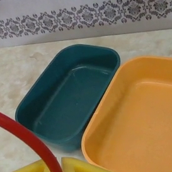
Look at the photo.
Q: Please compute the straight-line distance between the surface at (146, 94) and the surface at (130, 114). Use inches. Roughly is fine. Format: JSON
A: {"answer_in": 2}
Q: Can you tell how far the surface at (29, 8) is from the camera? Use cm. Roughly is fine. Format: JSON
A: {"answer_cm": 67}
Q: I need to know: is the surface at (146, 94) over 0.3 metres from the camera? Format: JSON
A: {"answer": true}
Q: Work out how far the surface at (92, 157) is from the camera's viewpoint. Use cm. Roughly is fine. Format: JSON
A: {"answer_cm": 44}
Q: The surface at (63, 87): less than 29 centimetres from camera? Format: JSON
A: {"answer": false}
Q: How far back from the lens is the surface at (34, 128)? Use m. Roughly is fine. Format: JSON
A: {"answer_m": 0.55}
